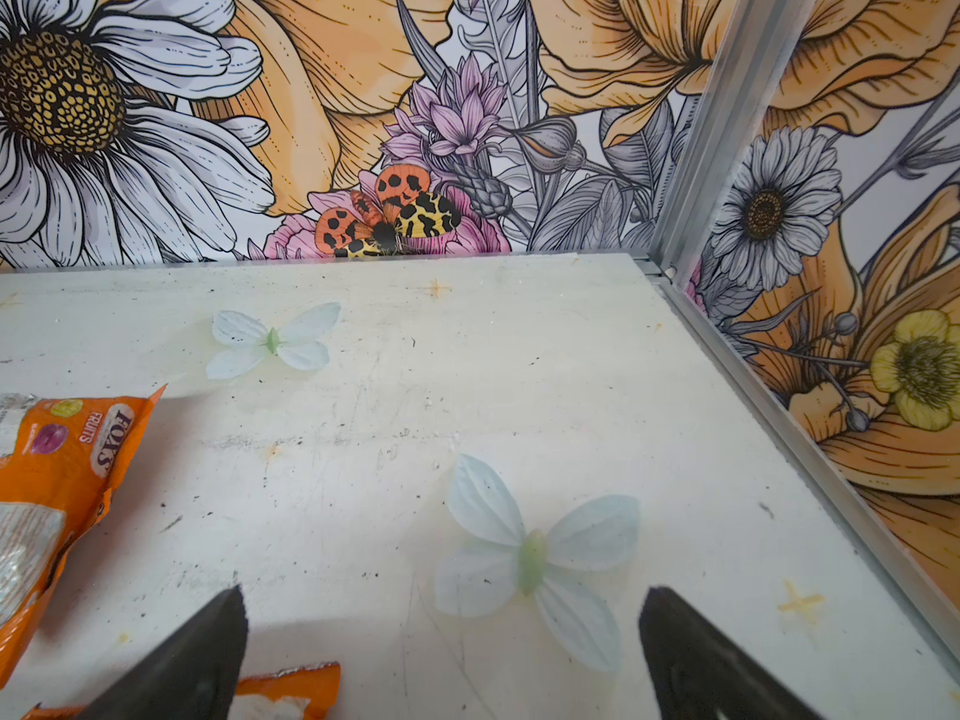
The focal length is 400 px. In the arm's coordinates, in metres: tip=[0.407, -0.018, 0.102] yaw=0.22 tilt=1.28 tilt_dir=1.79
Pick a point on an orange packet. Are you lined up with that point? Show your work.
Orange packet: at (305, 688)
Spot straight below the gripper: (441, 703)
Offset right in the image: about -0.054 m
Offset up in the image: about 0.004 m
Image right, in the arm's axes = (cos(yaw), sin(yaw)) = (cos(0.22), sin(0.22)) = (0.976, 0.218)
Image up, in the arm's axes = (-sin(yaw), cos(yaw)) = (-0.218, 0.976)
Move = offset right * image right + offset up * image up = -0.054 * (0.976, 0.218) + 0.004 * (-0.218, 0.976) = (-0.054, -0.008) m
Goal = tip + move = (0.407, -0.018) + (-0.054, -0.008) = (0.353, -0.026) m
Length of the move = sqrt((-0.054)^2 + (-0.008)^2) = 0.055 m
Lined up (within 0.02 m)? 0.055 >= 0.02, so no
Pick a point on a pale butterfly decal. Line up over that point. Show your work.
Pale butterfly decal: at (521, 561)
Spot straight below the gripper: (441, 703)
Offset right in the image: about 0.040 m
Offset up in the image: about 0.054 m
Image right, in the arm's axes = (cos(yaw), sin(yaw)) = (cos(0.22), sin(0.22)) = (0.976, 0.218)
Image up, in the arm's axes = (-sin(yaw), cos(yaw)) = (-0.218, 0.976)
Move = offset right * image right + offset up * image up = 0.040 * (0.976, 0.218) + 0.054 * (-0.218, 0.976) = (0.027, 0.061) m
Goal = tip + move = (0.407, -0.018) + (0.027, 0.061) = (0.434, 0.043) m
Length of the move = sqrt(0.027^2 + 0.061^2) = 0.067 m
Lined up before the move (within 0.02 m)? 0.067 >= 0.02, so no
